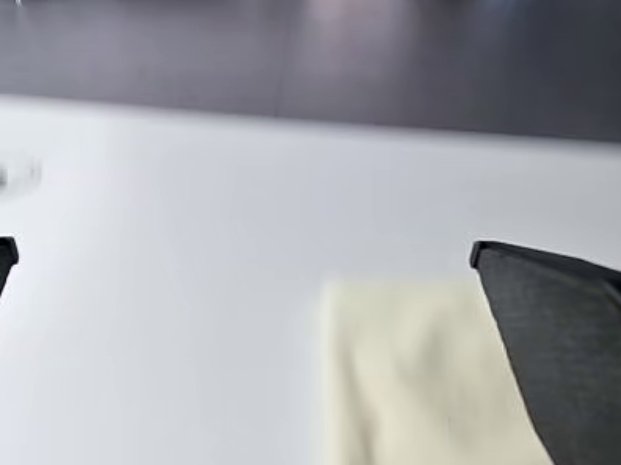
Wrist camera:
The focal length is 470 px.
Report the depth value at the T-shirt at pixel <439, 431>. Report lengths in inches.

8.9

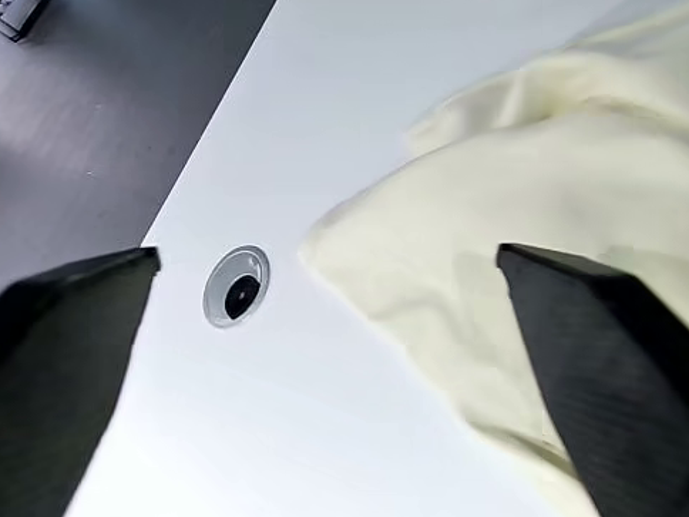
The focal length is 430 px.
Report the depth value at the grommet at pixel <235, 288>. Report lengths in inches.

12.9

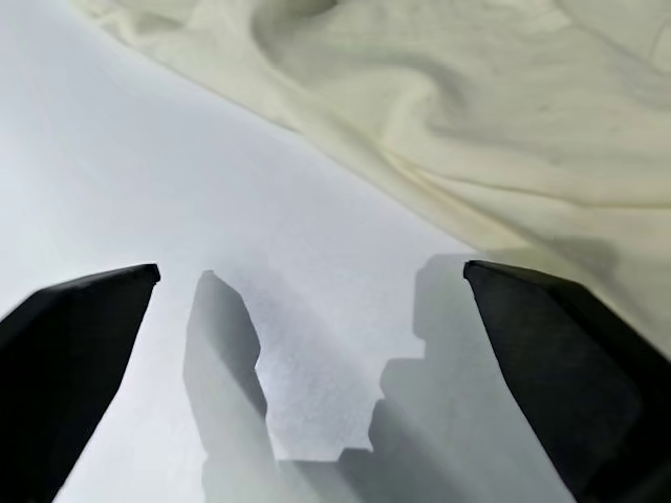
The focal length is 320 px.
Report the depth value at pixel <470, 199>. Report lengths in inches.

4.8

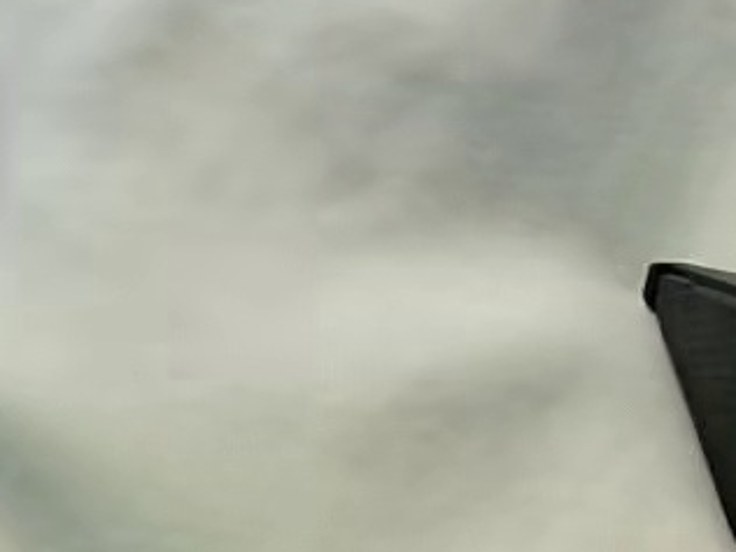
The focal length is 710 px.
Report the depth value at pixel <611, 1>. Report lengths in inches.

4.3

